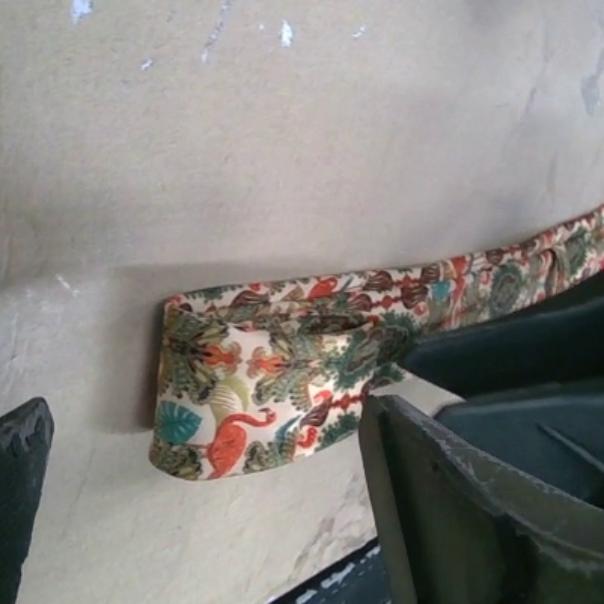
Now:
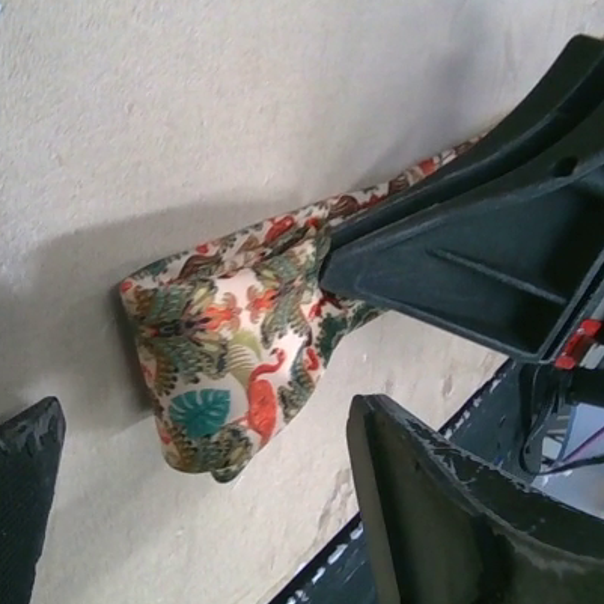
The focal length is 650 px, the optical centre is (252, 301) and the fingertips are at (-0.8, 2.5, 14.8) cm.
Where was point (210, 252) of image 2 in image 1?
[260, 291]
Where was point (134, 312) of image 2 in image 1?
[165, 322]
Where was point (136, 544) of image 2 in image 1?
[139, 529]
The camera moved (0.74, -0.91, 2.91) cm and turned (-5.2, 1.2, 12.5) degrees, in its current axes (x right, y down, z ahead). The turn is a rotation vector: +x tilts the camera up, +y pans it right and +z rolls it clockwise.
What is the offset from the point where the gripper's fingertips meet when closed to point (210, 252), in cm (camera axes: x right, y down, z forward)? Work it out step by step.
Match in image 1: (260, 291)
Lens distortion: small
With the camera's turn undone = (260, 291) rotated by (5.2, -1.2, -12.5) degrees = (238, 232)
Shift in x = 238 − 210 = 28 px
Pixels from centre = 238 − 252 = -14 px
Depth = (focal length × move right − pixels from centre × move ahead) / shift = (650 × 0.74 − (-14) × 2.91) / 28 = (481 − (-40.74)) / 28 = 521.74 / 28 = 18.6 cm
Right of the camera = (x − centre x) × depth / focal length = (210 − 252) × 18.6 / 650 = -1.2 cm
Down from the camera = (y − centre y) × depth / focal length = (252 − 301) × 18.6 / 650 = -1.4 cm
From the fingertips = (right, down, depth) − fingertips = (-1.2, -1.4, 18.6) − (-0.8, 2.5, 14.8) = (-0.4, -3.9, 3.8) cm
If I closed now, would that point be between the fingertips? no
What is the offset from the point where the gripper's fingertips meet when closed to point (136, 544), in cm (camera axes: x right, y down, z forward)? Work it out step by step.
Match in image 1: (139, 529)
Lens distortion: small
With the camera's turn undone = (139, 529) rotated by (5.2, -1.2, -12.5) degrees = (173, 485)
Shift in y = 485 − 544 = -59 px
Pixels from centre = 485 − 301 = 184 px
Depth = (focal length × move down − pixels from centre × move ahead) / shift = (650 × (-0.91) − 184 × 2.91) / (-59) = (-591.5 − 535.44) / (-59) = -1126.94 / (-59) = 19.1 cm
Right of the camera = (x − centre x) × depth / focal length = (136 − 252) × 19.1 / 650 = -3.4 cm
Down from the camera = (y − centre y) × depth / focal length = (544 − 301) × 19.1 / 650 = 7.1 cm
From the fingertips = (right, down, depth) − fingertips = (-3.4, 7.1, 19.1) − (-0.8, 2.5, 14.8) = (-2.6, 4.6, 4.3) cm
If I closed now, would that point be between the fingertips? no
